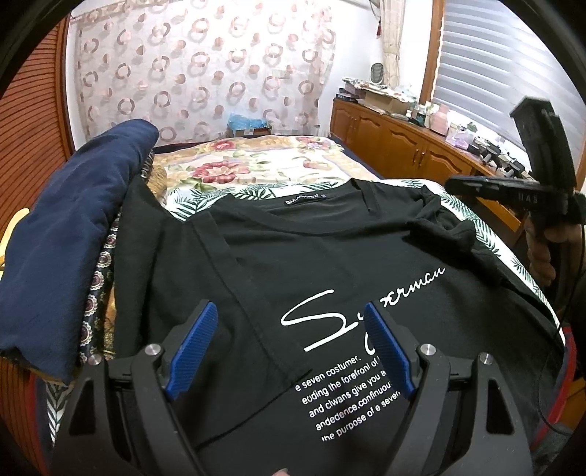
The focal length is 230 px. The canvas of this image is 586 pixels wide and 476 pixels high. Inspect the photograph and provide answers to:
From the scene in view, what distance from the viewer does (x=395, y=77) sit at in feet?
4.779

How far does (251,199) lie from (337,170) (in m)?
0.835

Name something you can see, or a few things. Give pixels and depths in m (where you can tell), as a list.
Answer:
- floral bedspread (227,164): 0.978 m
- black T-shirt (329,256): 0.221 m
- navy garment (73,234)

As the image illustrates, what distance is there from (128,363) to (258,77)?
2.036 m

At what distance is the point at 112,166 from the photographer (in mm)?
152

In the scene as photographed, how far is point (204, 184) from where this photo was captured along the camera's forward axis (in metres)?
0.822

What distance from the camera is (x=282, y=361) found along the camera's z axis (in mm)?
139

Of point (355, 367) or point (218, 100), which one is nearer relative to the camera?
point (355, 367)

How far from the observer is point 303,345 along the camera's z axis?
15.2cm

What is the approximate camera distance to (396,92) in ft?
4.683

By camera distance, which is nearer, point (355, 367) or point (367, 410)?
point (367, 410)

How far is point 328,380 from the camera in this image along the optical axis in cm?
13.4

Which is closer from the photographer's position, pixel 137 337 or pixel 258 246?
pixel 137 337

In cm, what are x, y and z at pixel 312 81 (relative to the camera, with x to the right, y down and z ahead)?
(18.9, -144.8, 163.4)

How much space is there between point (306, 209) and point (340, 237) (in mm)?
61

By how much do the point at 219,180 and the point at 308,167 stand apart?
0.420 m

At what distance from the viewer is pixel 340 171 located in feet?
3.371

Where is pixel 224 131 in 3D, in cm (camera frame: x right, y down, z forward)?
(-57.3, -95.8, 170.7)
